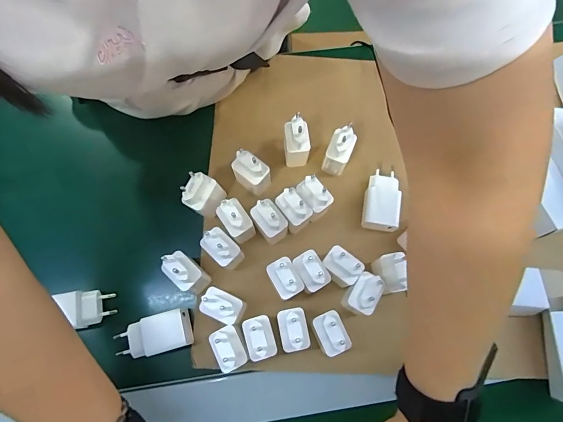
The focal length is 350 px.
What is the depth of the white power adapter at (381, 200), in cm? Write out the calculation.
Endpoints: (392, 170), (386, 231)
Actual size ≈ 7.3 cm
Apparent size = √((392 - 386)² + (231 - 170)²) = 61 px
Depth = focal length × actual size / apparent size = 350 × 7.3 / 61 = 41.9 cm
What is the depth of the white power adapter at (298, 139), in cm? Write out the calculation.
Endpoints: (296, 113), (300, 166)
Actual size ≈ 6.3 cm
Apparent size = √((300 - 296)² + (166 - 113)²) = 53 px
Depth = focal length × actual size / apparent size = 350 × 6.3 / 53 = 41.6 cm
